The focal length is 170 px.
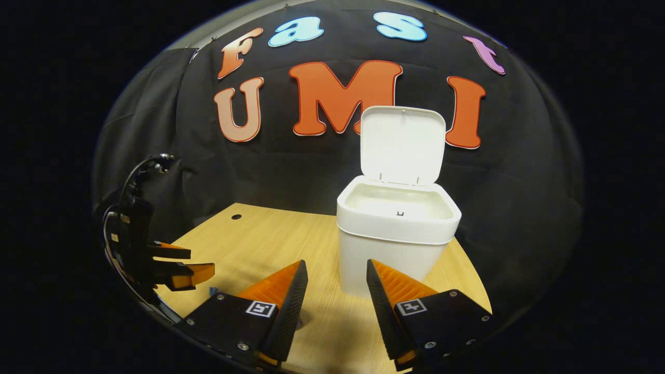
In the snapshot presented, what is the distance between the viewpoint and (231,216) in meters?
0.63

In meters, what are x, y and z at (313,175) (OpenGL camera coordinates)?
(-0.074, 0.068, -0.601)

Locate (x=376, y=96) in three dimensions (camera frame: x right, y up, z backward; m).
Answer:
(0.121, 0.306, -0.394)

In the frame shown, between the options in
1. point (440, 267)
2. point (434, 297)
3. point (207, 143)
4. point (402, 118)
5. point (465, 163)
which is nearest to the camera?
point (434, 297)

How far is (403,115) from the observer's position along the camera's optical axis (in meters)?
0.29

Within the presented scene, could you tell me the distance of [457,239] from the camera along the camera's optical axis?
57.8 cm

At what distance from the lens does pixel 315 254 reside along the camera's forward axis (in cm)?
45.0

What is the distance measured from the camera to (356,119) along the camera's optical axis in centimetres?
44.8

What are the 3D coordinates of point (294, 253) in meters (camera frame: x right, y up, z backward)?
(-0.113, -0.200, -0.447)

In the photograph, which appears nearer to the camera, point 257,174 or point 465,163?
point 465,163

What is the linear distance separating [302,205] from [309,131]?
349 millimetres

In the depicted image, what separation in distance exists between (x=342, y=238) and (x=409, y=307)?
0.567ft

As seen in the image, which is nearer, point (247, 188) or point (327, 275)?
point (327, 275)

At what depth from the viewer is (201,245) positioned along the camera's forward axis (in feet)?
1.39

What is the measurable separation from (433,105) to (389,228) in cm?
44.5

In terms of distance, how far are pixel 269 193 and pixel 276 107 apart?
16.15 inches

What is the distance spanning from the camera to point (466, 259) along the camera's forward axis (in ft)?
1.19

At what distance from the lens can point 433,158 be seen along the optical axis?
29.8 centimetres

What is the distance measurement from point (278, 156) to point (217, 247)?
42.9 centimetres

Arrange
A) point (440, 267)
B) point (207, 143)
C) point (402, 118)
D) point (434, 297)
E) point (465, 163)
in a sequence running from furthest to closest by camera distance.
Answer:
point (207, 143)
point (465, 163)
point (440, 267)
point (402, 118)
point (434, 297)

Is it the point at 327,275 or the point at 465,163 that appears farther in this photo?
the point at 465,163

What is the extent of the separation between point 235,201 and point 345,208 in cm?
75.3

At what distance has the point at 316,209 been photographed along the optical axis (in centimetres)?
69.2
